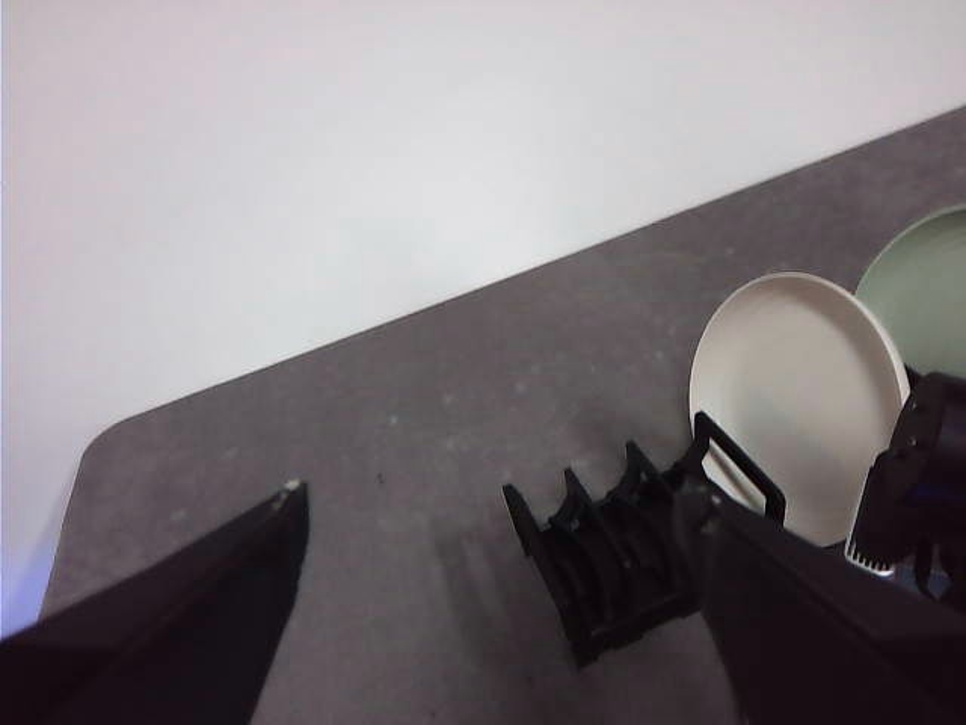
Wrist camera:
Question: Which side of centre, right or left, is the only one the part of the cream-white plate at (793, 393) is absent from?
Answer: left

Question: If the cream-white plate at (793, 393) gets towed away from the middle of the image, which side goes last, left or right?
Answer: left

